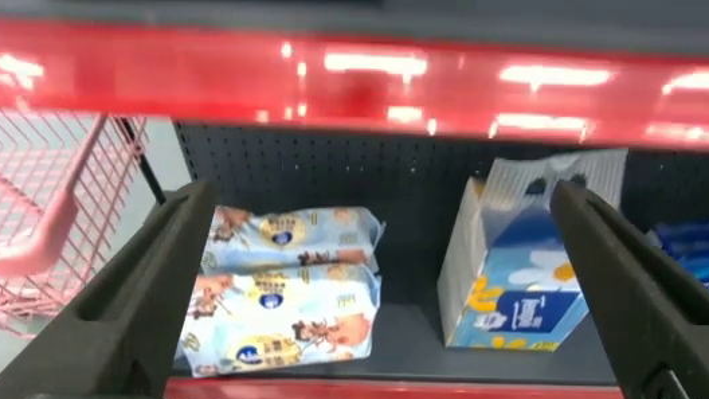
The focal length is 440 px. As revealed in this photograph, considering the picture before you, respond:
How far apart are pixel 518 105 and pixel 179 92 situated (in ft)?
0.516

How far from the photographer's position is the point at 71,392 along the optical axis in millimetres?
63

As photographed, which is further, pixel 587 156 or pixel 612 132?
pixel 587 156

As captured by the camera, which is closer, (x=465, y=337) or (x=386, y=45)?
(x=386, y=45)

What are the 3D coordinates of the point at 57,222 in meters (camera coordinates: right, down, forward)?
(-0.272, 0.021, 0.400)

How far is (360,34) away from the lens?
203 mm

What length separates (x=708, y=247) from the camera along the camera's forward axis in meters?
0.477

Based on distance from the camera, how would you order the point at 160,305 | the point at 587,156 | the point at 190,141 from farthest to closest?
the point at 190,141
the point at 587,156
the point at 160,305

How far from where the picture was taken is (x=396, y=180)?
2.249ft

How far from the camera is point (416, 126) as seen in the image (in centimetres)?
21.0

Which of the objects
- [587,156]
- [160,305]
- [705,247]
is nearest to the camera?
[160,305]

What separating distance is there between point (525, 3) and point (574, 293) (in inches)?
13.21

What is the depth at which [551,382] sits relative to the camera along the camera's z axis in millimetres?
532

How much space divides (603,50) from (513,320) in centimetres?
36.0

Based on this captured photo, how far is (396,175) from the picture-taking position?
677mm

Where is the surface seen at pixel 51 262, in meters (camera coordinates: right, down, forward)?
(-0.269, 0.056, 0.387)

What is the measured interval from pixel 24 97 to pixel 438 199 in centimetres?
58.0

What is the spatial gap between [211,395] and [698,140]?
0.513 metres

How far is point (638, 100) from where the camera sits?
0.208 m

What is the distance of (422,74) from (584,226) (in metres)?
0.116

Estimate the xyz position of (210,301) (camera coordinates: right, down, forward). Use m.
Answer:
(-0.150, 0.106, 0.456)

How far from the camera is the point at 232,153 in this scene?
66.3cm

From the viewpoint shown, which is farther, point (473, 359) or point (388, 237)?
point (388, 237)
